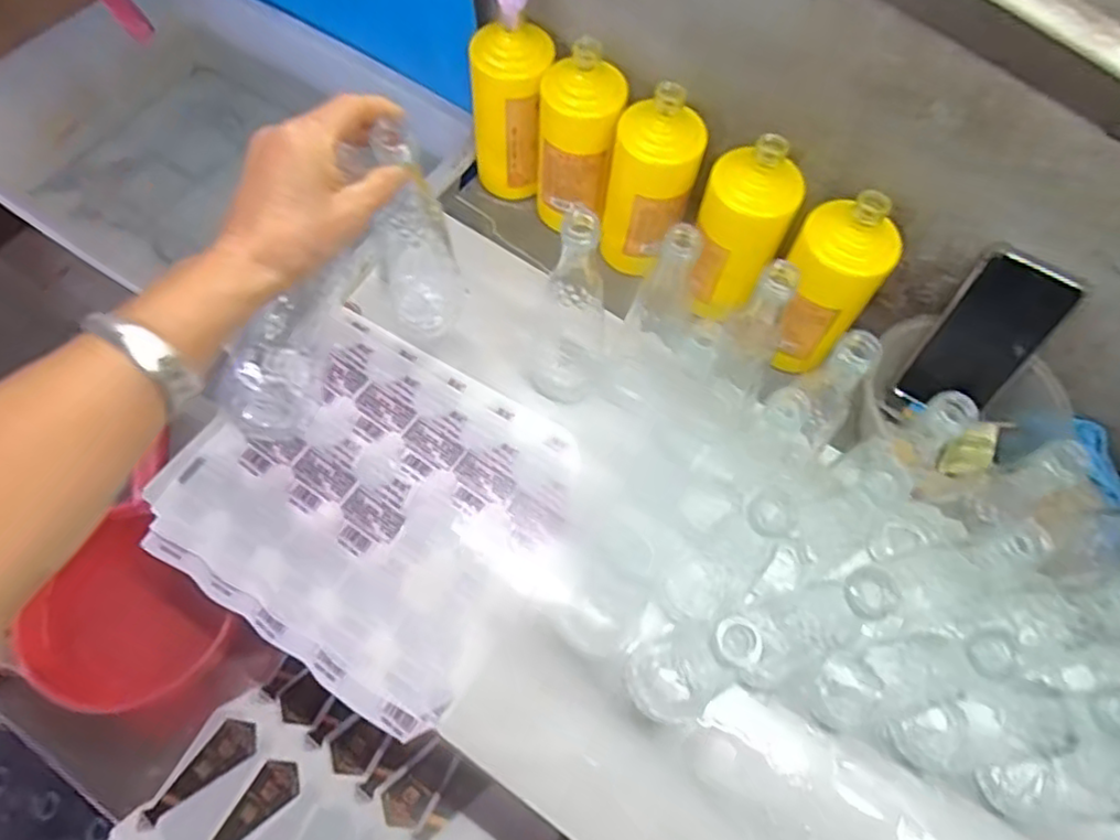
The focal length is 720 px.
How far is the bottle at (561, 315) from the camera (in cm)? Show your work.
Opposite edges: (595, 215), (552, 401)
Physical size ≈ 15.8 cm
Apparent size = √((595 - 552)² + (401 - 215)²) = 191 px
Depth = focal length · physical size / apparent size = 720 · 15.8 / 191 = 59.6 cm
